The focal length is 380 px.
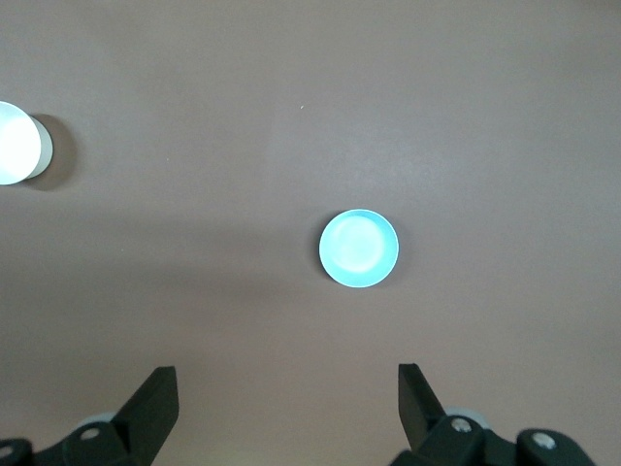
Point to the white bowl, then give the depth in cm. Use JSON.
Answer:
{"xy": [15, 143], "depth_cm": 57.4}

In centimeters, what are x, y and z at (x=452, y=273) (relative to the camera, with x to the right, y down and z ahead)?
(23.2, 6.4, 62.1)

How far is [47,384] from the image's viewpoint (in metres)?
0.648

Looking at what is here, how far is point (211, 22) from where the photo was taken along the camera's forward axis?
1.883 ft

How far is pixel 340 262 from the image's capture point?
609mm

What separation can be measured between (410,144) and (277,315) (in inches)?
13.91

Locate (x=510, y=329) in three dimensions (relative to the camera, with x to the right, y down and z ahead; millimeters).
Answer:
(336, 161, 632)

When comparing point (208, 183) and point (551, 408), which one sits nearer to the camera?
point (208, 183)

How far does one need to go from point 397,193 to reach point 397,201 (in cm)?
1.2

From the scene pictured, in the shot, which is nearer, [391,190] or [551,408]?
[391,190]

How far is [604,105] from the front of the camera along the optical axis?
585 millimetres

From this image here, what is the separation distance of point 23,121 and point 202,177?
26.9 centimetres

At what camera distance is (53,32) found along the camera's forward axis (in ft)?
1.893

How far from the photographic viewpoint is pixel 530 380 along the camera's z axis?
25.32 inches

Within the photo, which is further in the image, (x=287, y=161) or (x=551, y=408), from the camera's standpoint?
(x=551, y=408)

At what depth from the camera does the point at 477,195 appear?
605 mm

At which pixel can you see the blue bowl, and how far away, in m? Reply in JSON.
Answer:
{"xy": [359, 249], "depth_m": 0.608}

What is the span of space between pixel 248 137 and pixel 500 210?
1.384 ft

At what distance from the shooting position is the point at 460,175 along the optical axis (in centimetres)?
60.1
